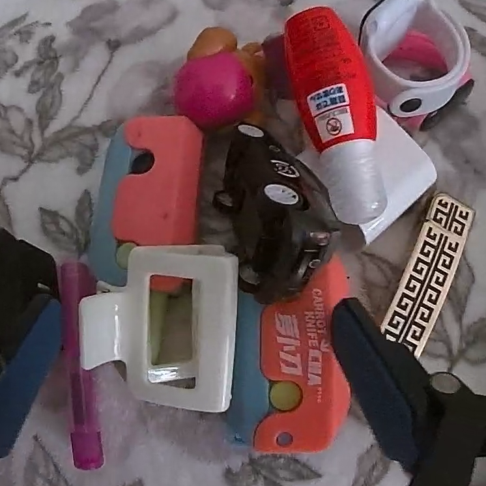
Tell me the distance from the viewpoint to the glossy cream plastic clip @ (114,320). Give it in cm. roughly 11.9 centimetres
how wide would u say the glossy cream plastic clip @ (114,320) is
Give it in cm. roughly 4.7 centimetres
